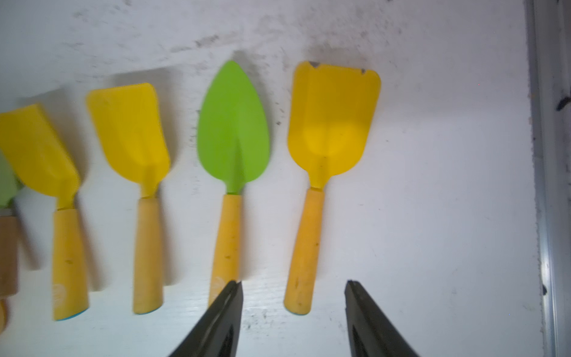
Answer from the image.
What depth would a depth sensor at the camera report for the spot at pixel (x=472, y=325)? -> Looks like 19.6 cm.
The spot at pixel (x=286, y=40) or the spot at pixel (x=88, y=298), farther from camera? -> Farther: the spot at pixel (x=88, y=298)
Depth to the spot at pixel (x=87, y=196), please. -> Its depth is about 22.4 cm.
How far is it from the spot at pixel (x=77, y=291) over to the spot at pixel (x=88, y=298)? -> Estimated: 1.7 cm.
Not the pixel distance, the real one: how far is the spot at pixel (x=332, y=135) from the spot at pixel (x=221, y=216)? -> I get 12.3 cm.
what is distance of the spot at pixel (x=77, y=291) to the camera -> That's 20.8 cm.
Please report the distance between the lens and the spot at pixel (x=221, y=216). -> It's 19.1 cm away.
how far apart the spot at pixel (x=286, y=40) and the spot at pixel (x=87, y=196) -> Roughly 26.0 cm.
